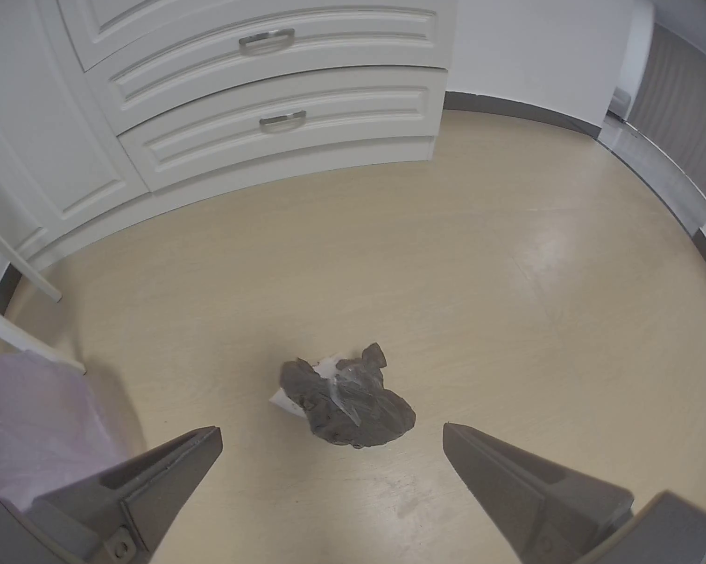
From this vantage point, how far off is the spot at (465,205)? about 55 centimeters
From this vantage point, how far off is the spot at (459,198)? about 56 centimeters
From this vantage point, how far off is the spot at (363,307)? about 38 centimeters
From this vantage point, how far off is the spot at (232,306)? about 39 centimeters
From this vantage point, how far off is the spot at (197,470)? about 6 centimeters
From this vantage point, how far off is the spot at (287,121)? about 50 centimeters
